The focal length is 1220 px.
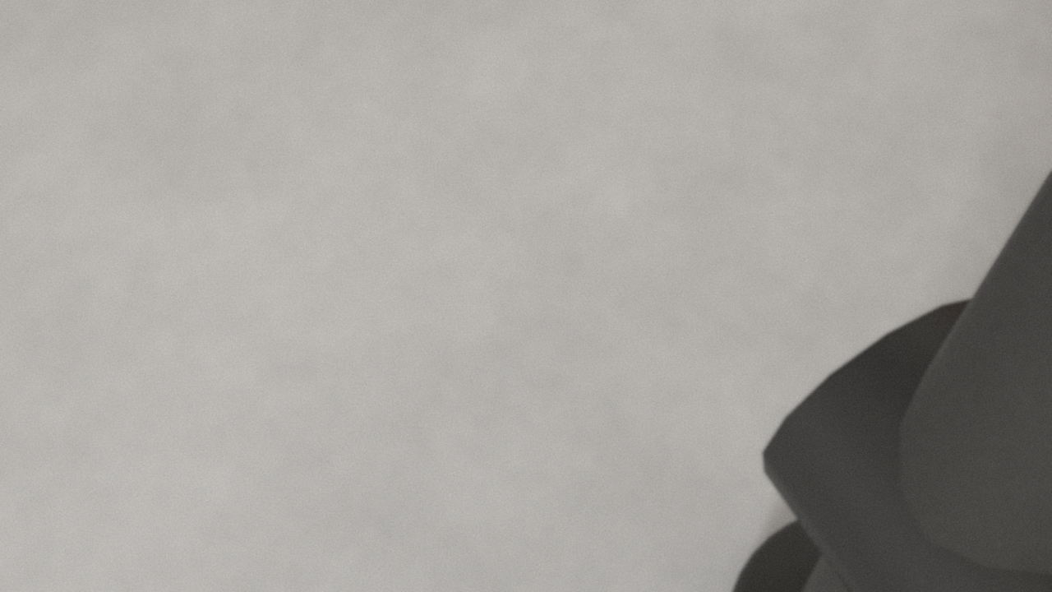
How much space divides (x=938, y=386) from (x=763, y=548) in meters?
0.197

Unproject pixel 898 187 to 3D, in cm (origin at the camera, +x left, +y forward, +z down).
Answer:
(-18.8, 61.7, -5.5)

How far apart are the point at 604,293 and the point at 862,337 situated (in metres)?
0.122

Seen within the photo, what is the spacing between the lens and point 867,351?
0.338 metres

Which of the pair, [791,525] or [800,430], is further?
[791,525]

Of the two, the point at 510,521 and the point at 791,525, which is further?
the point at 510,521

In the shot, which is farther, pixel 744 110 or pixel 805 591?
pixel 744 110

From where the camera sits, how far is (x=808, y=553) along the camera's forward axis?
478mm

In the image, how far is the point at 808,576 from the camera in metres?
0.473

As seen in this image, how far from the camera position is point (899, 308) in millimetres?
579

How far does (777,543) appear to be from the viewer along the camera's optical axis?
48.0 centimetres

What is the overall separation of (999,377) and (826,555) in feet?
0.361

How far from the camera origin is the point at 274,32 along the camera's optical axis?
68.0cm

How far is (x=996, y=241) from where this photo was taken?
59.9 centimetres

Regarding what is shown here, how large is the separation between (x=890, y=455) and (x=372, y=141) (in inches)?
14.88

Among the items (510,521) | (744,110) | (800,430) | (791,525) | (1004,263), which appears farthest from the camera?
(744,110)

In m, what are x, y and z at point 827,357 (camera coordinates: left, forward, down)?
(-0.139, 0.565, 0.028)

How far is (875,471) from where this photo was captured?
33.0cm

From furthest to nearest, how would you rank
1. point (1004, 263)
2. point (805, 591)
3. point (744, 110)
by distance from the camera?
1. point (744, 110)
2. point (805, 591)
3. point (1004, 263)

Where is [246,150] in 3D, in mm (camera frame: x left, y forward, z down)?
(145, 634, -75)

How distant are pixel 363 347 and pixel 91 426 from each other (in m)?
0.126

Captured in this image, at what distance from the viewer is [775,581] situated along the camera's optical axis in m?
0.472

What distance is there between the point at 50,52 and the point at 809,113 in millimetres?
414
